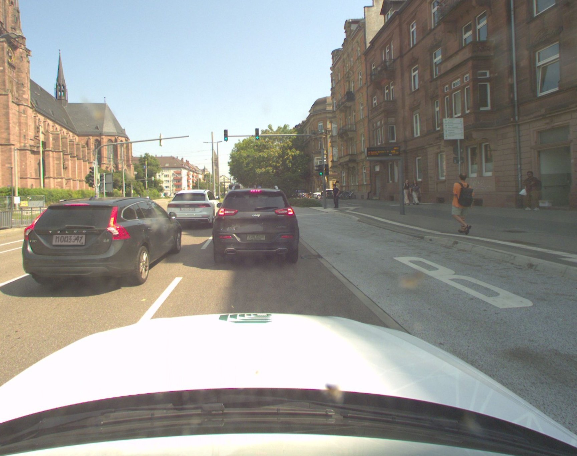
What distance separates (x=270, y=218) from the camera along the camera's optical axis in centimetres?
644

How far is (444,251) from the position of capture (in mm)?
7744

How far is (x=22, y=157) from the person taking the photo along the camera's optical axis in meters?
56.4

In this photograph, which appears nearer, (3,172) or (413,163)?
(413,163)

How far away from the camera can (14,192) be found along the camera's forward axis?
4108 cm

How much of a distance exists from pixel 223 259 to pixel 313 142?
57.7 meters

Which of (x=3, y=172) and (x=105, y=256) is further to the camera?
(x=3, y=172)

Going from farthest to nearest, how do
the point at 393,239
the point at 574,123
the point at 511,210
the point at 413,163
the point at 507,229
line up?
1. the point at 413,163
2. the point at 511,210
3. the point at 574,123
4. the point at 507,229
5. the point at 393,239

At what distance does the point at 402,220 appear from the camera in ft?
45.5

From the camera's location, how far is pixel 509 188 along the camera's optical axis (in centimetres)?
1797

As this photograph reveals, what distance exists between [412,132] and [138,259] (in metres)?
26.4

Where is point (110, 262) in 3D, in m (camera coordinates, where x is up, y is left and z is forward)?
(-0.52, 2.71, 4.64)

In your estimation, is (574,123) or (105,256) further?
(574,123)

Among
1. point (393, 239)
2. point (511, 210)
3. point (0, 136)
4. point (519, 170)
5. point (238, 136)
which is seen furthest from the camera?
point (0, 136)

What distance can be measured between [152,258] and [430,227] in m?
9.16

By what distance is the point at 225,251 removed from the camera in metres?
6.44

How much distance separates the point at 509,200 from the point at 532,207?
1511mm

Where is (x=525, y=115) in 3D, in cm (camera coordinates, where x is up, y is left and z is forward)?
(534, -1102, 1669)

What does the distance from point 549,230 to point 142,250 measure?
1093cm

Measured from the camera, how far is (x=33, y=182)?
197 feet

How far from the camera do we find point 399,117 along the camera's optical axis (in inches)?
1117

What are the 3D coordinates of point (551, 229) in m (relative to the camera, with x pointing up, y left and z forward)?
(0.04, -7.34, 10.52)

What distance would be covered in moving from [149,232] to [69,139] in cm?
8510
